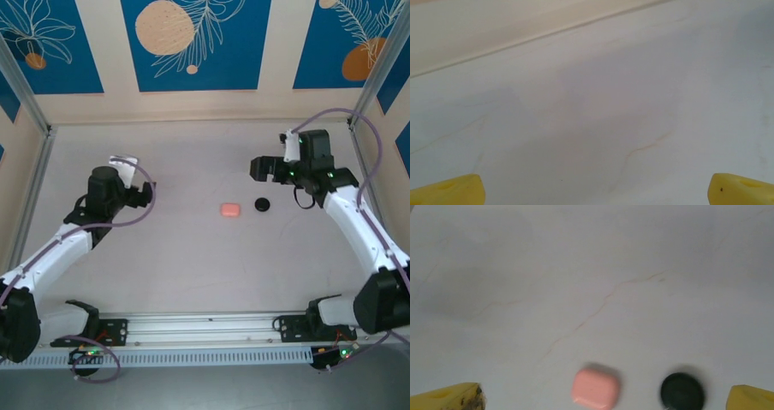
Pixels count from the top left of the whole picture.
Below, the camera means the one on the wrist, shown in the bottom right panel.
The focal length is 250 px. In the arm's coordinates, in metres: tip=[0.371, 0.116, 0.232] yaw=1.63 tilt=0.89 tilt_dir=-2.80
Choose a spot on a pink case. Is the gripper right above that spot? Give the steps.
Pink case: at (597, 389)
Going straight down, the gripper lands at: (663, 402)
Gap right in the image ≈ -0.078 m
Gap up in the image ≈ 0.016 m
Image right, in the arm's axes = (cos(yaw), sin(yaw)) = (cos(1.63), sin(1.63)) = (-0.059, 0.998)
Image up, in the arm's axes = (-sin(yaw), cos(yaw)) = (-0.998, -0.059)
Move = gap right × image right + gap up × image up = -0.078 × (-0.059, 0.998) + 0.016 × (-0.998, -0.059) = (-0.011, -0.079) m
New position = tip + move = (0.371, 0.116) + (-0.011, -0.079) = (0.360, 0.037) m
Length of the move = √((-0.011)² + (-0.079)²) = 0.080 m
Lined up (within 0.02 m)? 0.080 ≥ 0.02, so no
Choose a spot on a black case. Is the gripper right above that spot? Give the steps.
Black case: at (682, 394)
Going straight down, the gripper lands at: (663, 402)
Gap right in the image ≈ 0.022 m
Gap up in the image ≈ 0.009 m
Image right, in the arm's axes = (cos(yaw), sin(yaw)) = (cos(1.63), sin(1.63)) = (-0.059, 0.998)
Image up, in the arm's axes = (-sin(yaw), cos(yaw)) = (-0.998, -0.059)
Move = gap right × image right + gap up × image up = 0.022 × (-0.059, 0.998) + 0.009 × (-0.998, -0.059) = (-0.010, 0.021) m
New position = tip + move = (0.371, 0.116) + (-0.010, 0.021) = (0.361, 0.137) m
Length of the move = √((-0.010)² + 0.021²) = 0.023 m
Lined up (within 0.02 m)? 0.023 ≥ 0.02, so no
